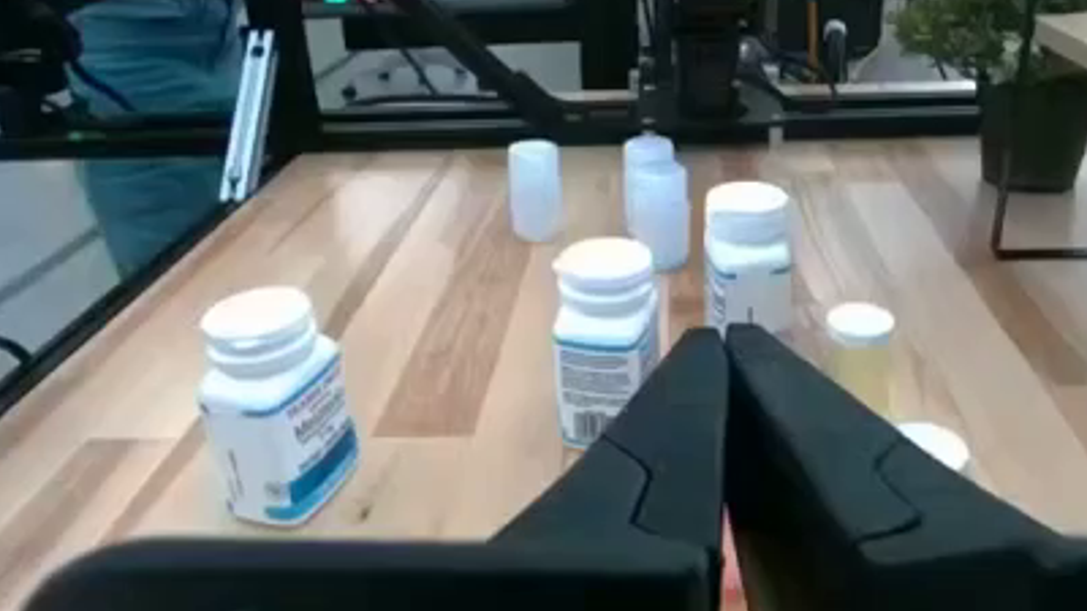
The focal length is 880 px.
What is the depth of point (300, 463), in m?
0.34
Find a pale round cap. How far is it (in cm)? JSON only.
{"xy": [860, 321], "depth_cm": 35.8}
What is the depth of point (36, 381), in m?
0.45
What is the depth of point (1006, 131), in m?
0.62
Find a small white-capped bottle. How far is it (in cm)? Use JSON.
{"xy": [281, 427], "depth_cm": 33.3}
